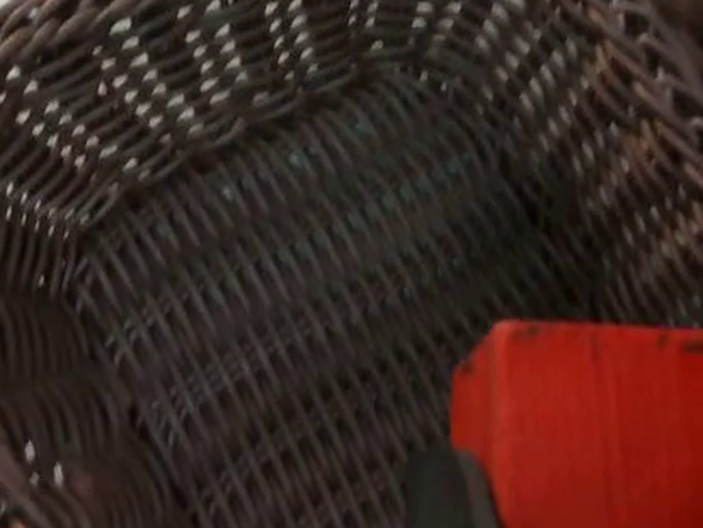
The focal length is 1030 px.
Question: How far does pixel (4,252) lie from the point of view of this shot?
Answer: 25.7 cm.

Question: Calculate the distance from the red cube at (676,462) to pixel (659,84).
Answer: 17.0 cm.

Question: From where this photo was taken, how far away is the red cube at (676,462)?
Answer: 10.2 cm.

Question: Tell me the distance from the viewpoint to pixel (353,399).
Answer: 27.6 cm.

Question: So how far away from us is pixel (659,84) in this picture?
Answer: 25.5 cm.

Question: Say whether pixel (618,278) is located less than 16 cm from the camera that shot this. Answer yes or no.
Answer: No.

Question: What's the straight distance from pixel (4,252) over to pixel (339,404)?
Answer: 9.4 cm.

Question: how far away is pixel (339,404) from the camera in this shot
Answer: 27.4 cm.

